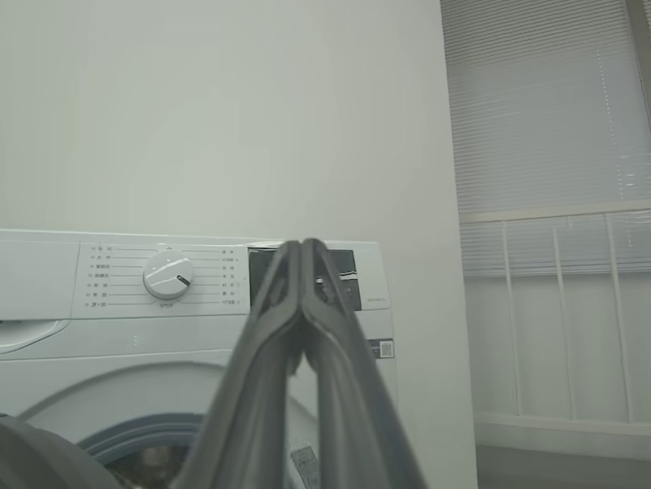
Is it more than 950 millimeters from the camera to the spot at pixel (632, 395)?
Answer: yes
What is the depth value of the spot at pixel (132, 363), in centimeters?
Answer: 43.7 centimeters
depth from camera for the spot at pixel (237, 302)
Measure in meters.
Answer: 0.496 meters
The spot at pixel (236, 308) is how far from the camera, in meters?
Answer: 0.495 meters
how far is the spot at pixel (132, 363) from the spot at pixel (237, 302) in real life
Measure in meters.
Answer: 0.131 meters
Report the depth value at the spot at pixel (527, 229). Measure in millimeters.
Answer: 1815 millimeters
